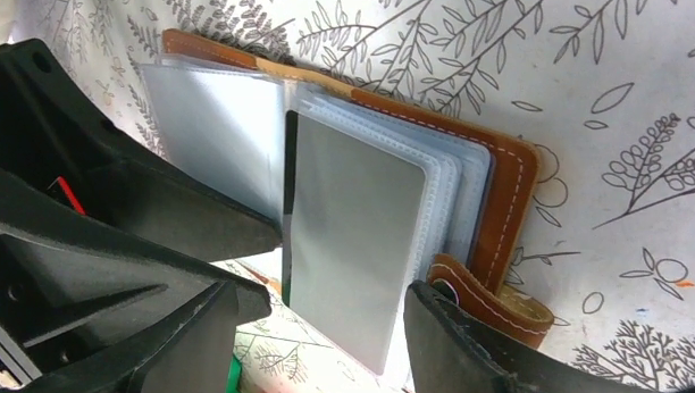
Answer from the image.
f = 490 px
The point at (93, 185) is less than 10 centimetres from camera, true?
No
Find out if the point at (89, 252) is farther than 6 centimetres from the camera
Yes
does the point at (267, 26) exceed 7.5 centimetres in distance from the camera
Yes
The point at (303, 203) is how far from the camera? Tell me briefly.
17.1 centimetres, roughly.
Which is further off, the point at (385, 203) or the point at (292, 173)? Tell me briefly.
The point at (292, 173), it's more distant.
Please estimate how far the point at (292, 173) lies from the point at (264, 308). Tell me briefly.
I get 4.8 centimetres.
The point at (264, 308): more than 37 centimetres from the lens or not?
No
